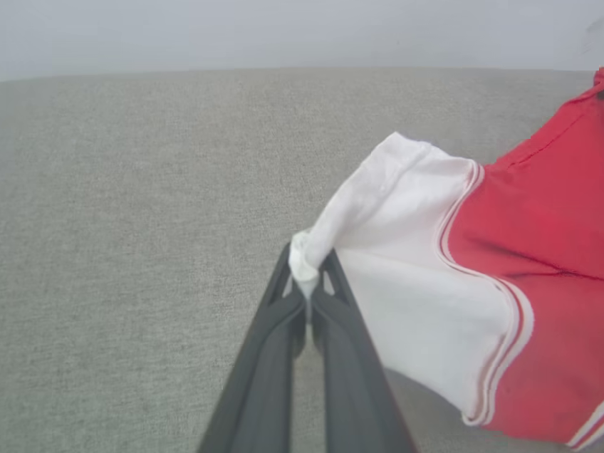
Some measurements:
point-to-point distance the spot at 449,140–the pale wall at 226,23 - 41.6 centimeters
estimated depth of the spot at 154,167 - 29.1 centimeters
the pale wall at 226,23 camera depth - 54.9 centimeters
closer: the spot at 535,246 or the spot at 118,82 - the spot at 535,246
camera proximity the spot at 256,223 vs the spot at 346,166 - the spot at 256,223
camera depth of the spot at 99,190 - 27.2 centimeters
